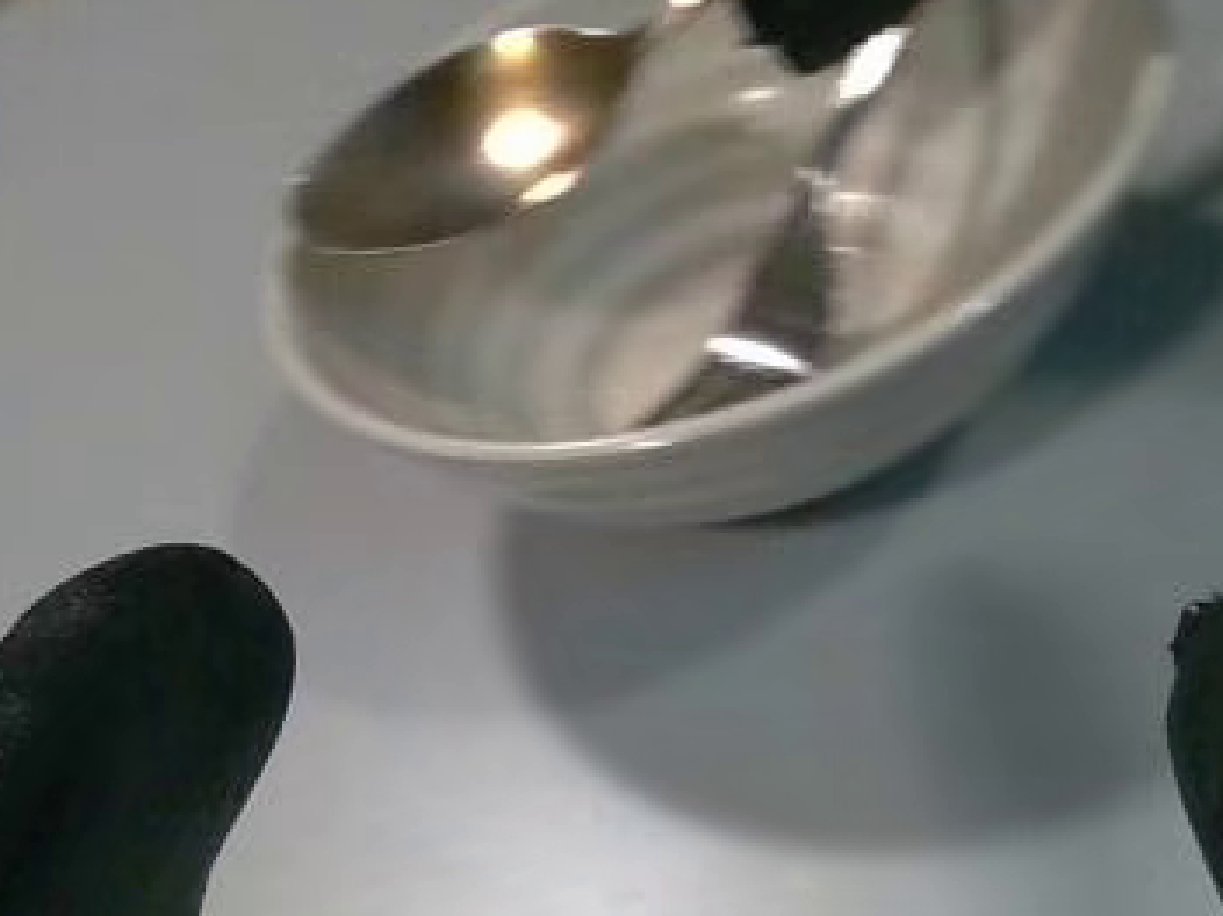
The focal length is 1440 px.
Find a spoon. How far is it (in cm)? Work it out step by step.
Pixel: (493, 130)
Opposite edges: (523, 28), (584, 161)
Span in the image = √((584 − 523)² + (161 − 28)²) = 146 px
True span ≈ 2.9 cm
Distance = focal length × true span ÷ span in the image = 1440 × 2.9 ÷ 146 = 28.6 cm
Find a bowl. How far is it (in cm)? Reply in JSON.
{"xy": [506, 356], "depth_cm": 29.2}
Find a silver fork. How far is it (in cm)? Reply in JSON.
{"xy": [778, 332], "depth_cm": 27.2}
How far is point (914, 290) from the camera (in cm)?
27.6
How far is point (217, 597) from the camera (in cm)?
9.2
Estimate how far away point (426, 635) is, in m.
0.280
